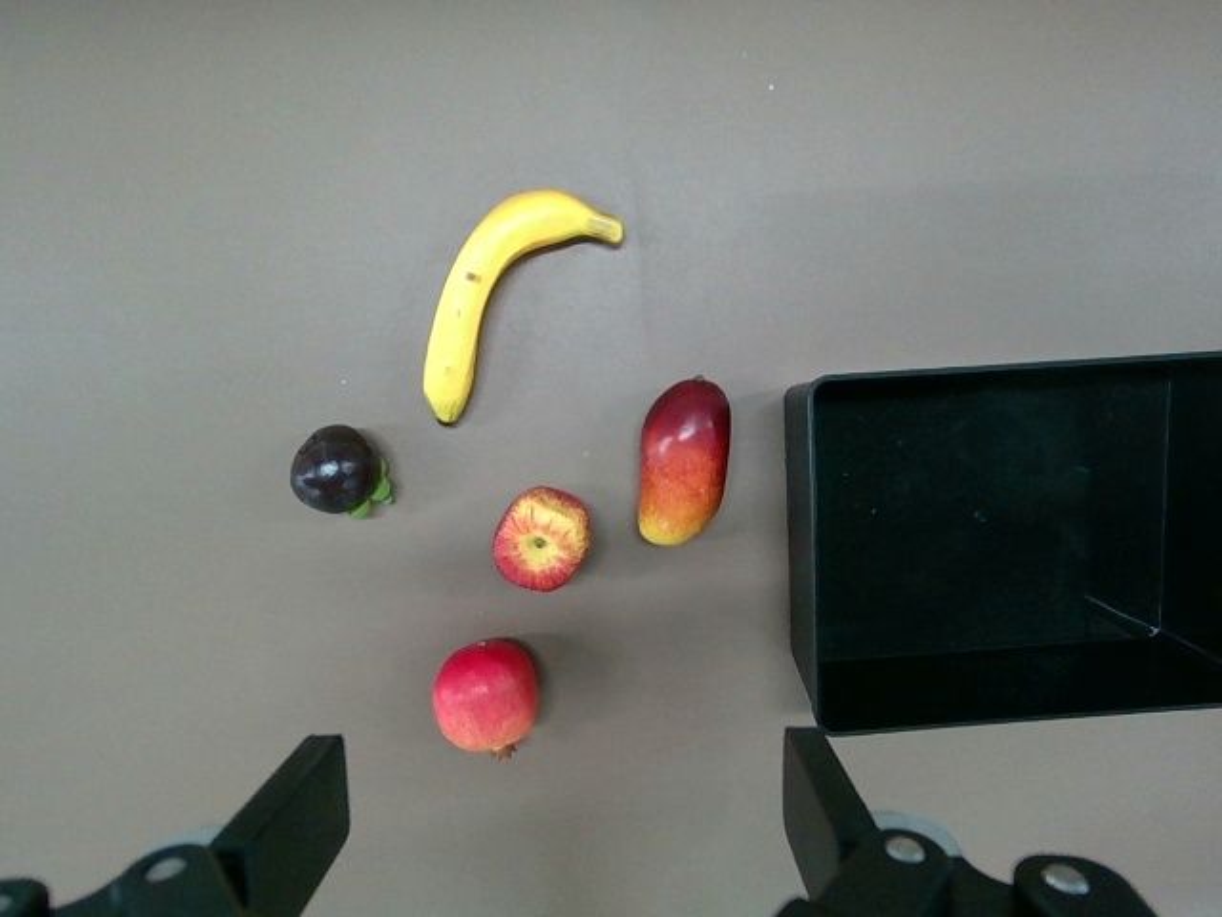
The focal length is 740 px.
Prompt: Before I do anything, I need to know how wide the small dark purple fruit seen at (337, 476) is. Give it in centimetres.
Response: Maybe 6.1 centimetres.

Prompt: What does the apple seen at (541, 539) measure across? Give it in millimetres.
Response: Around 62 millimetres, I'd say.

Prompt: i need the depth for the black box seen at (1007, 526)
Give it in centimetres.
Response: Roughly 57.8 centimetres from the viewpoint.

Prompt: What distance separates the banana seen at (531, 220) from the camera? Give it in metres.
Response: The camera is 0.503 metres from the banana seen at (531, 220).

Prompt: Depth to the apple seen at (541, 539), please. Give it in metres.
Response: Somewhere near 0.510 metres.

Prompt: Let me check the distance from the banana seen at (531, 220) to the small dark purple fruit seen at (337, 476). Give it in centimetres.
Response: That's roughly 22.1 centimetres.

